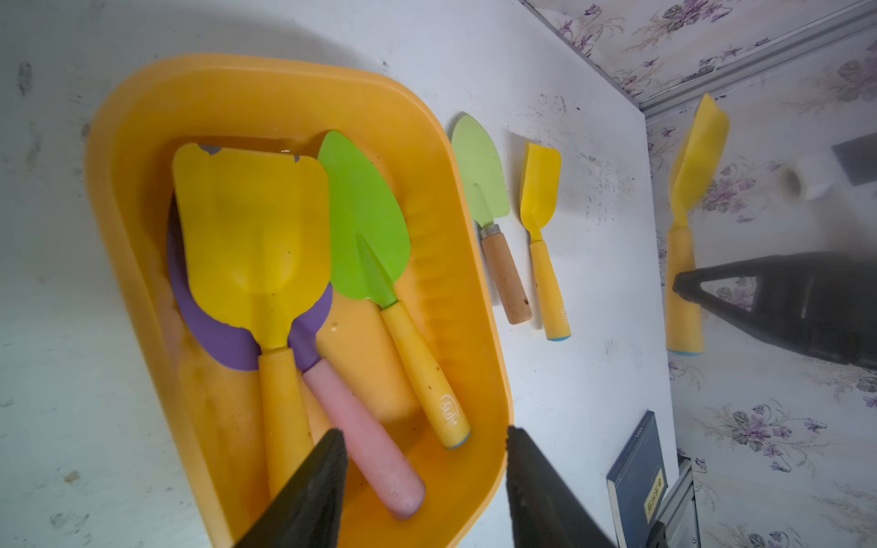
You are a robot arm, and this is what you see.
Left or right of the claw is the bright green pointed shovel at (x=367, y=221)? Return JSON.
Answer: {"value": "left"}
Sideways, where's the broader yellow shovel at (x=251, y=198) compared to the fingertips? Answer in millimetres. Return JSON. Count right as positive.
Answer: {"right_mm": -96}
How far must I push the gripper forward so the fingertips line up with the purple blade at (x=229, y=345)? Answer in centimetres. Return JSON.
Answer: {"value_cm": 6.4}
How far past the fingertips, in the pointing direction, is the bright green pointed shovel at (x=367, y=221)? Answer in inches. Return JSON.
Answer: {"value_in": 5.7}
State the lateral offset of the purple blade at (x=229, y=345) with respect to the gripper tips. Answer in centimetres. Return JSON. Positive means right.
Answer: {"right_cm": -10.6}
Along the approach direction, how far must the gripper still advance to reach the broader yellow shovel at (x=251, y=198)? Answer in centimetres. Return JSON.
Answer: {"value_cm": 9.9}
